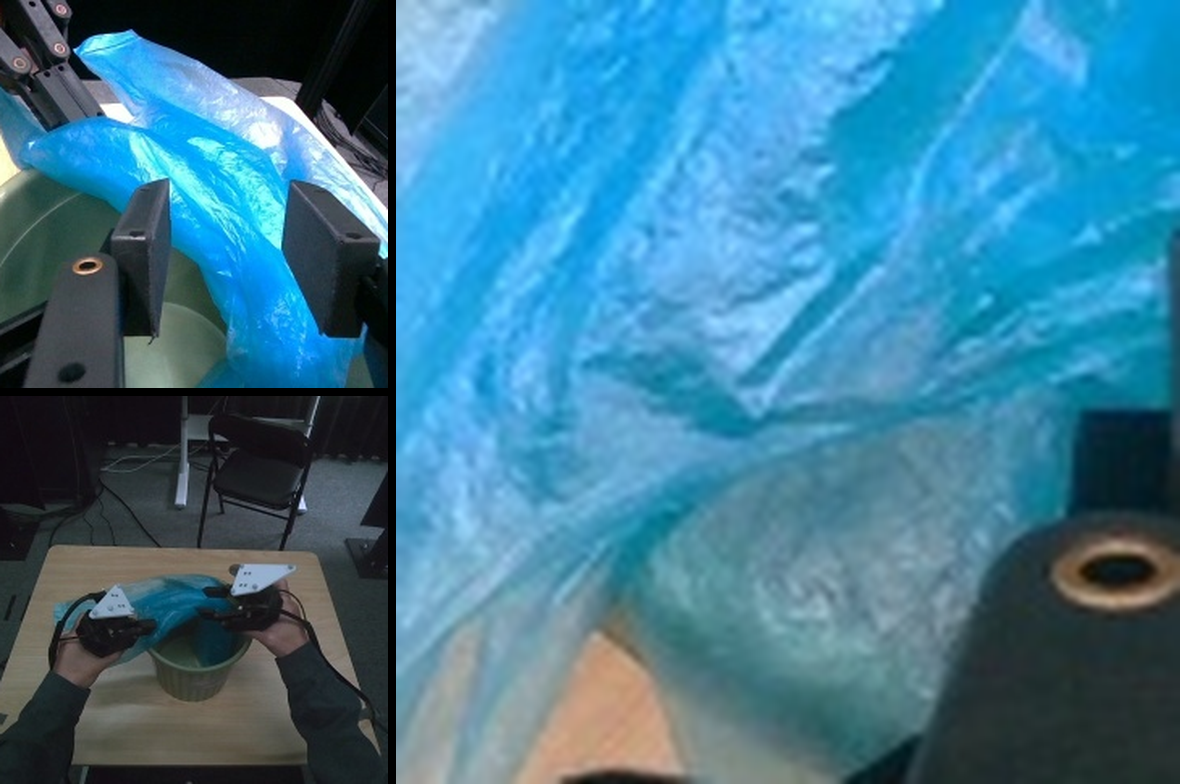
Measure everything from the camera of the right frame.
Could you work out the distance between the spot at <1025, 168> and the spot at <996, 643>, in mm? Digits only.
67
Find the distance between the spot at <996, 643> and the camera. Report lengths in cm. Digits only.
6.8
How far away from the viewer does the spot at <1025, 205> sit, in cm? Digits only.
12.6
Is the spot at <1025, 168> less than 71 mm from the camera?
Nope.
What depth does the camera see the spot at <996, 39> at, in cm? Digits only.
13.0
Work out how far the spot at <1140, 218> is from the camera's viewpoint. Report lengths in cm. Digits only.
12.2
